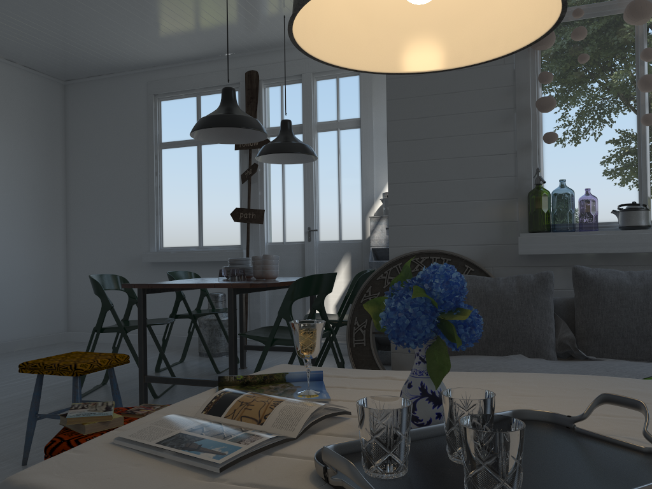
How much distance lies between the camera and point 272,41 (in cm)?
666

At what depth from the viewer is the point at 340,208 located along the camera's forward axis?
6.64m

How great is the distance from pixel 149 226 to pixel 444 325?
6837 mm

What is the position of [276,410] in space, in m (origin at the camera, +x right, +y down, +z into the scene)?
(-0.11, 0.34, 1.23)

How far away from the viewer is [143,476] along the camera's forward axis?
97 cm

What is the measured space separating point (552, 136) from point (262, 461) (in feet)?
10.1

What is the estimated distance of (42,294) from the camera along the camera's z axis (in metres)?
7.59

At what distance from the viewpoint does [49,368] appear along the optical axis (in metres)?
2.95

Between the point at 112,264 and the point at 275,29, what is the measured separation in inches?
150

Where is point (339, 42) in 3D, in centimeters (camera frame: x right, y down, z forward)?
(3, -56, 149)

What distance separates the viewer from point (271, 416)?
122cm

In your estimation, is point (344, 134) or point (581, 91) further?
point (344, 134)

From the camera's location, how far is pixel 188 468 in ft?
3.30

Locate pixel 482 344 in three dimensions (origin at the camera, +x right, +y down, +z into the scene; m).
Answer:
(0.85, 0.49, 3.07)

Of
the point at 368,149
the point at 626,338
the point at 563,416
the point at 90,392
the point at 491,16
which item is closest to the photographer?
the point at 563,416

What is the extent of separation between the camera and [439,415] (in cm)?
116

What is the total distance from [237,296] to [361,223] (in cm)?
182

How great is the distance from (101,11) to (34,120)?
242 cm

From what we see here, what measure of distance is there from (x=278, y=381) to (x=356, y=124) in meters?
5.31

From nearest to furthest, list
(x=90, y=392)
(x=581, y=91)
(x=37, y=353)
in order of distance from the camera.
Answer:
(x=581, y=91), (x=90, y=392), (x=37, y=353)

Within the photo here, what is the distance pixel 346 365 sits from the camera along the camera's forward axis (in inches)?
227

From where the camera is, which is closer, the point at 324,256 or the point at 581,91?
the point at 581,91

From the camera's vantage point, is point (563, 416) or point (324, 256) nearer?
point (563, 416)
